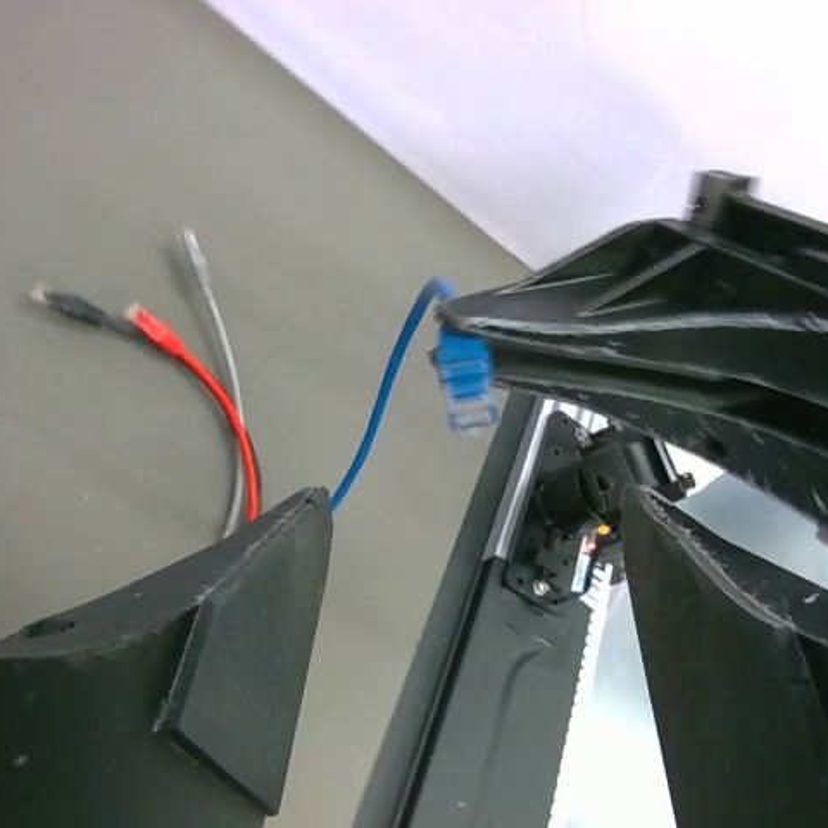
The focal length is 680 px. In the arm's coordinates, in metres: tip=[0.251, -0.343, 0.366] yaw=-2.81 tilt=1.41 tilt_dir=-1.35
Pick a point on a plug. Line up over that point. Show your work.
Plug: at (463, 357)
Spot straight below the gripper: (166, 679)
Error right in the picture ≈ 0.000 m
Error up in the picture ≈ 0.040 m
Picture right, in the arm's axes = (cos(yaw), sin(yaw)) = (cos(-2.81), sin(-2.81)) = (-0.946, -0.326)
Picture up, in the arm's axes = (-sin(yaw), cos(yaw)) = (0.326, -0.946)
Move = error right × picture right + error up × picture up = 0.000 × (-0.946, -0.326) + 0.040 × (0.326, -0.946) = (0.013, -0.038) m
New position = tip + move = (0.251, -0.343) + (0.013, -0.038) = (0.264, -0.381) m
Length of the move = √(0.013² + (-0.038)²) = 0.040 m
Lined up to begin with (within 0.02 m)? 0.040 ≥ 0.02, so no
